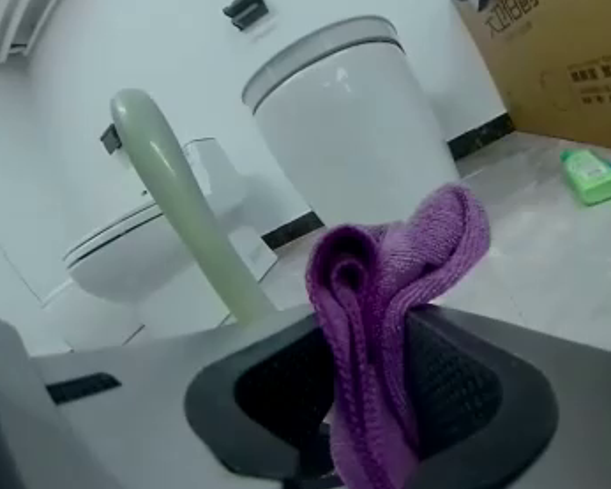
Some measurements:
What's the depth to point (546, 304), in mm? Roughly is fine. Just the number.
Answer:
251
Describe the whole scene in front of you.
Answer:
You are looking at a tilted view of a room with pale walls, a dark skirting board and a light floor. A white toilet is on the left, a large rounded white container stands in the middle, and a cardboard box is at the upper right with a small green item near it on the floor. In the foreground, your gripper's dark jaws hold a folded cloth, and a pale green curved handle rises beside them.
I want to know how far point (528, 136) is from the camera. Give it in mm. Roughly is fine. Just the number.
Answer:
685
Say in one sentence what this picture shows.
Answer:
A gripper holds a folded cloth in a bathroom-like room with a toilet, a large white bin-like container and a cardboard box.
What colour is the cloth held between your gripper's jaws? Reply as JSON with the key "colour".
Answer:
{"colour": "purple"}
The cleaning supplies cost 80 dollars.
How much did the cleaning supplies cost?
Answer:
The cleaning supplies cost 80 dollars.
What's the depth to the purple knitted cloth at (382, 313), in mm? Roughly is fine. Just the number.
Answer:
96
